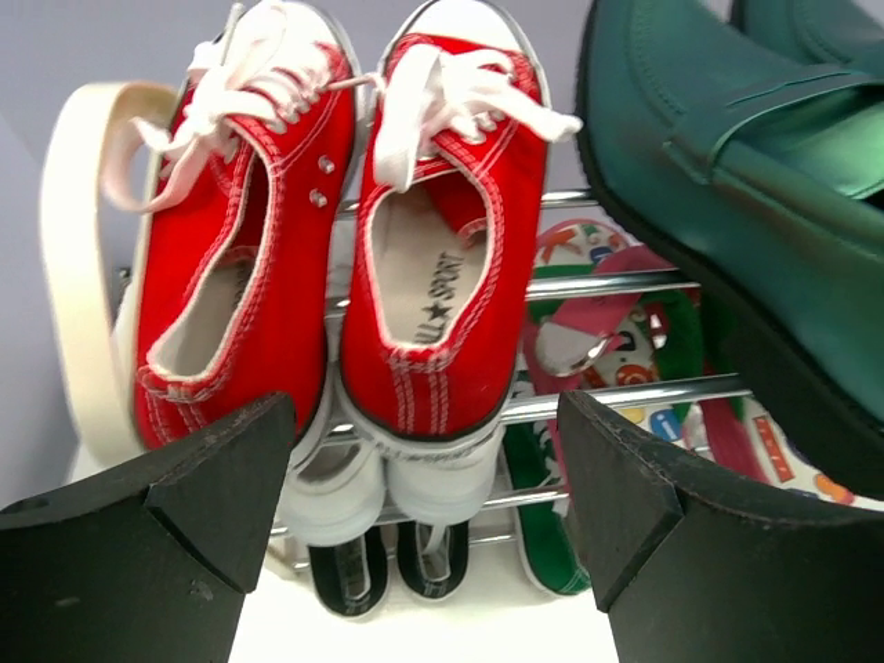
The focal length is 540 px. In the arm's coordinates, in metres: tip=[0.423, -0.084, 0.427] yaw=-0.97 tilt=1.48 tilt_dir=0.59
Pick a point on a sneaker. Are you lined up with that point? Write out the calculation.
Sneaker: pixel (464, 127)
Going straight down, the gripper lands at: (422, 418)
Gap right in the picture ≈ 0.011 m
Gap up in the picture ≈ 0.099 m
Picture right, in the arm's axes = (cos(yaw), sin(yaw)) = (cos(-0.97), sin(-0.97)) = (0.565, -0.825)
Picture up, in the arm's axes = (-sin(yaw), cos(yaw)) = (0.825, 0.565)
Move = gap right * picture right + gap up * picture up = 0.011 * (0.565, -0.825) + 0.099 * (0.825, 0.565) = (0.088, 0.047) m
Target = tip + move = (0.423, -0.084) + (0.088, 0.047) = (0.511, -0.037) m
Distance to move = sqrt(0.088^2 + 0.047^2) = 0.100 m
Lined up (within 0.02 m)? 0.100 >= 0.02, so no
